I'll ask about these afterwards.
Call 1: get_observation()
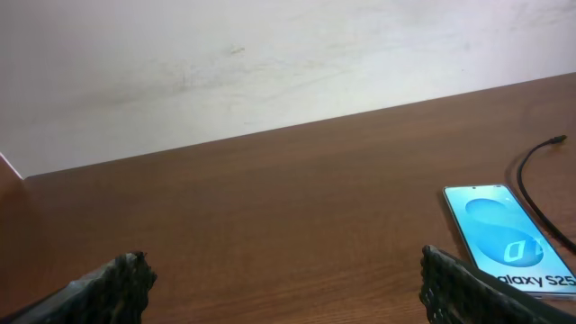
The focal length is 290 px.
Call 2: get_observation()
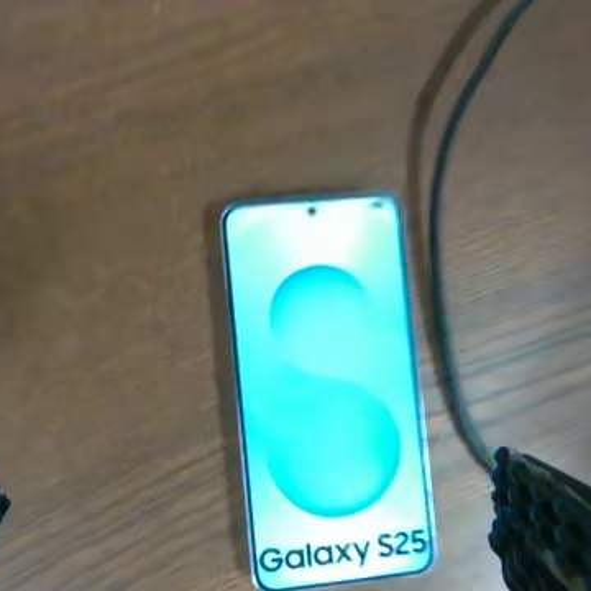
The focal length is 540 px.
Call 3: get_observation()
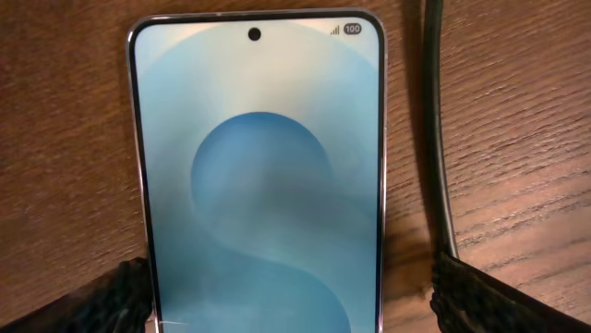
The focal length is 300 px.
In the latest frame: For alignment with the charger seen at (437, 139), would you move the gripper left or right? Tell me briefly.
I'm going with right.

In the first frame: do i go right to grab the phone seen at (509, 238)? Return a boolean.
True

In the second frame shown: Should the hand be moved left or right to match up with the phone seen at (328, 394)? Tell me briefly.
Easy: right.

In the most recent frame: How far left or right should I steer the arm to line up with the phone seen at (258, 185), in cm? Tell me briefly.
Estimate: 1.0 centimetres to the left.

